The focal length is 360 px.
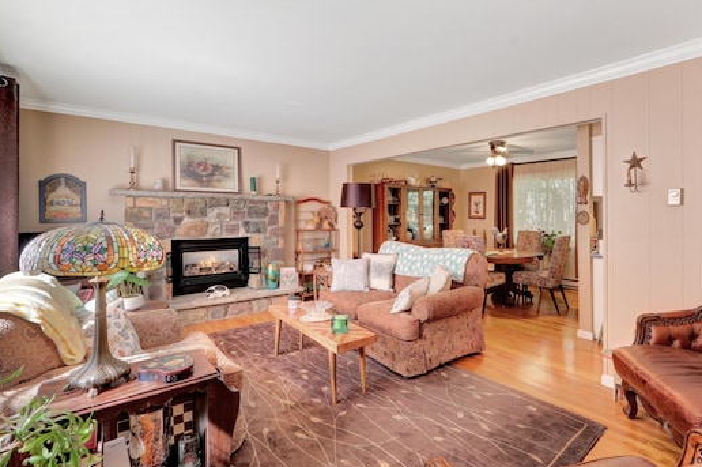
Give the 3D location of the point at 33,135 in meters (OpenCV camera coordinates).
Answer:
(-3.37, -1.06, 4.06)

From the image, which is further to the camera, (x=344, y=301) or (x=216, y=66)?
(x=344, y=301)

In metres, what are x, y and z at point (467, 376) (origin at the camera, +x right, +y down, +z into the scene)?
(0.98, 1.18, 2.94)

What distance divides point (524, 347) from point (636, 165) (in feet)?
6.51

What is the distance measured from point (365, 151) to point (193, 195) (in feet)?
7.97

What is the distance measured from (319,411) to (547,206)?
591cm

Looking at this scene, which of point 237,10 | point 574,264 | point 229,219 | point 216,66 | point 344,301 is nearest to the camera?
point 237,10

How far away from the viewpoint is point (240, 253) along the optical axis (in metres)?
5.41

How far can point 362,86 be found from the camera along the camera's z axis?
3251mm

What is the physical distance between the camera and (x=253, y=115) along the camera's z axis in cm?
436

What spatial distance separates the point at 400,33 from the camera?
7.37ft

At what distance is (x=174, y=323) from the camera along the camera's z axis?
2664 millimetres

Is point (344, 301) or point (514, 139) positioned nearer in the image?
point (344, 301)

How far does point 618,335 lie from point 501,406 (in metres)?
1.15

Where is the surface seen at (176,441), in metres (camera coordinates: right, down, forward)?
(-0.77, 0.92, 1.71)

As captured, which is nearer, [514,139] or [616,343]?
[616,343]

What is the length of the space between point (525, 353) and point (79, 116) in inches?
215

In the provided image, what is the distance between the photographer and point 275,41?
2434 millimetres

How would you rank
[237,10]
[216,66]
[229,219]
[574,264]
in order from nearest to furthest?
1. [237,10]
2. [216,66]
3. [229,219]
4. [574,264]

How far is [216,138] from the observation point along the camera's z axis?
509cm

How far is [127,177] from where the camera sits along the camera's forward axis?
4571 mm

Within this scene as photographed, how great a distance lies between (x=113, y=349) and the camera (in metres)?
2.08

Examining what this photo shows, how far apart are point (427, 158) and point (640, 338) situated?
5.50 metres
